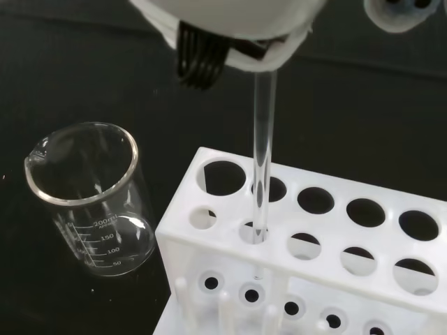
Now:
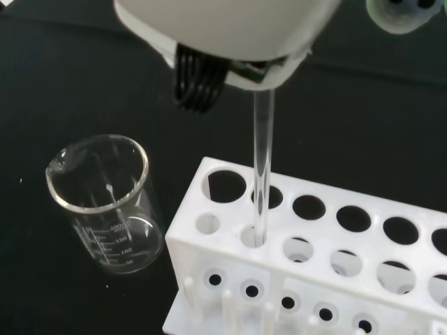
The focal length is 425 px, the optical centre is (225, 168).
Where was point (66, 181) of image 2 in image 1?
[48, 172]
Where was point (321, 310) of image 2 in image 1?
[329, 317]
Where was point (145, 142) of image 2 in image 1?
[138, 137]
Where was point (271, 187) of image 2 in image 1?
[272, 178]
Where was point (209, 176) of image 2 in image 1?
[205, 167]
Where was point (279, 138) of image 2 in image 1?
[281, 133]
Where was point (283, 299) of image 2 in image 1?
[286, 304]
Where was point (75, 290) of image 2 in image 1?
[57, 294]
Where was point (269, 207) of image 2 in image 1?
[271, 200]
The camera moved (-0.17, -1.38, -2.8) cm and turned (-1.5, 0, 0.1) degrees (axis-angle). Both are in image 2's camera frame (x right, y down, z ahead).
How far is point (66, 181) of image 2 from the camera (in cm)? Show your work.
Match in image 1: (48, 172)
Lens distortion: small
With the camera's turn undone = (48, 172) rotated by (1.5, 0, -0.1) degrees = (48, 161)
Disparity in y = 161 − 181 = -20 px
Pixels from centre = 161 − 168 = -7 px
Depth = (focal length × move down − pixels from centre × move ahead) ÷ disparity = (425 × (-1.38) − (-7) × (-2.8)) ÷ (-20) = (-586.5 − 19.6) ÷ (-20) = -606.1 ÷ (-20) = 30.3 cm
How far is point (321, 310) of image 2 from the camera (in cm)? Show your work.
Match in image 1: (329, 317)
Lens distortion: small
With the camera's turn undone = (329, 317) rotated by (1.5, 0, -0.1) degrees = (328, 304)
Disparity in x = 328 − 321 = 7 px, too small to triangulate
Estimated depth ≈ 32.4 cm
